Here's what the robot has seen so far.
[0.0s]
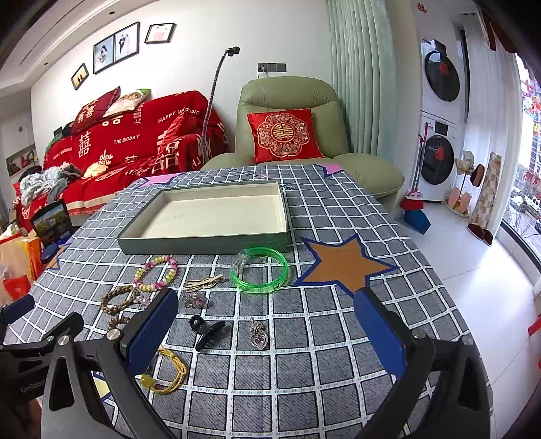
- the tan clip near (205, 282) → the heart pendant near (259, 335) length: 10cm.
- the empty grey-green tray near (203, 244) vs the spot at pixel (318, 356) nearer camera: The spot at pixel (318, 356).
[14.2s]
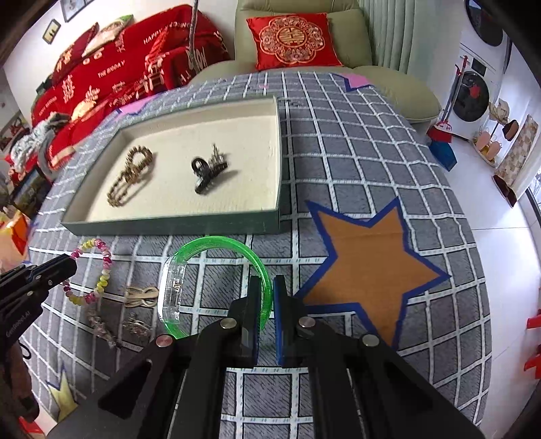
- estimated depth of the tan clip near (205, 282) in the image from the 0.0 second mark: 26cm.
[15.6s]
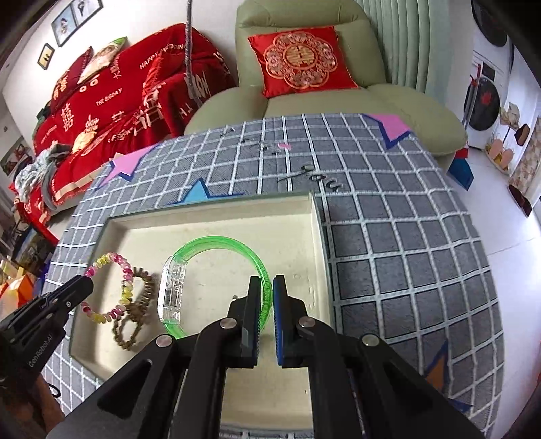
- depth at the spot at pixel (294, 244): 21cm.
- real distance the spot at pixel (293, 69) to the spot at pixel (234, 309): 90cm.
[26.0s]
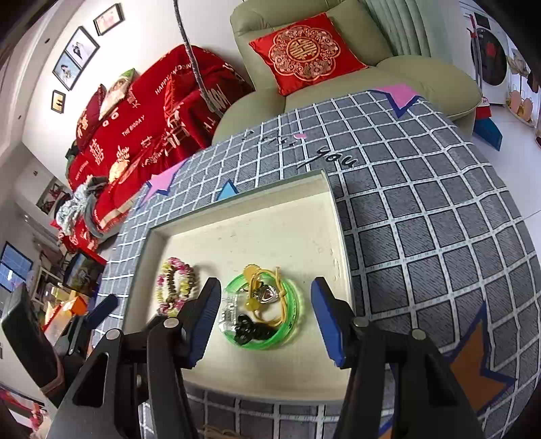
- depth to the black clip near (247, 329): 16cm.
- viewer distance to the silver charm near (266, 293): 19cm.
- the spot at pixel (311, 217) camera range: 22cm.
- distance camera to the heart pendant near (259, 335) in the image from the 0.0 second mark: 20cm.
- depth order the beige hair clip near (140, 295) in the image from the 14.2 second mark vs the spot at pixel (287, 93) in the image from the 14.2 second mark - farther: The spot at pixel (287, 93) in the image from the 14.2 second mark.
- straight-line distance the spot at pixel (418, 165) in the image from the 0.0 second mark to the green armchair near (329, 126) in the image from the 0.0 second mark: 72cm.
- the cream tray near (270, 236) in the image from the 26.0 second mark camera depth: 23cm.
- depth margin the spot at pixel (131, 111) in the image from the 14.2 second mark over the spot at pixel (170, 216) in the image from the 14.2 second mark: 25cm.
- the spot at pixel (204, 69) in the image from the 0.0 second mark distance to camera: 141cm.
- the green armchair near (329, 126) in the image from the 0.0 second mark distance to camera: 122cm.
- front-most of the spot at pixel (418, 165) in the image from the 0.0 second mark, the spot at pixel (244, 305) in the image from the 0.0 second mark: The spot at pixel (244, 305) in the image from the 0.0 second mark.
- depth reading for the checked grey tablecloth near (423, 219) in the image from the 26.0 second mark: 16cm.
